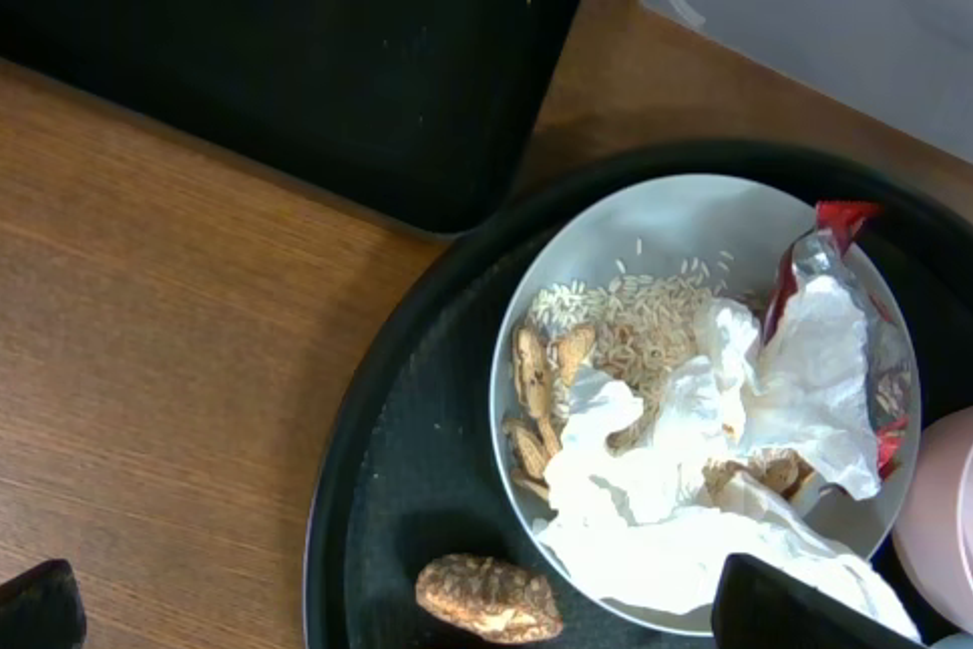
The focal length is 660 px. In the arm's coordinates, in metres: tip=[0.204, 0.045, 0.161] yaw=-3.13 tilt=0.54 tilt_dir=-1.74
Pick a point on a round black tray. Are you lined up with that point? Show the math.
Round black tray: pixel (409, 503)
Going straight down, the gripper lands at: (355, 482)
Offset right in the picture ≈ 0.022 m
Offset up in the picture ≈ -0.009 m
Picture right, in the arm's axes = (cos(yaw), sin(yaw)) = (cos(-3.13), sin(-3.13)) = (-1.000, -0.012)
Picture up, in the arm's axes = (-sin(yaw), cos(yaw)) = (0.012, -1.000)
Move = offset right * picture right + offset up * picture up = 0.022 * (-1.000, -0.012) + (-0.009) * (0.012, -1.000) = (-0.022, 0.009) m
Goal = tip + move = (0.204, 0.045) + (-0.022, 0.009) = (0.182, 0.054) m
Length of the move = sqrt((-0.022)^2 + 0.009^2) = 0.024 m
Lined up (within 0.02 m)? 0.024 >= 0.02, so no
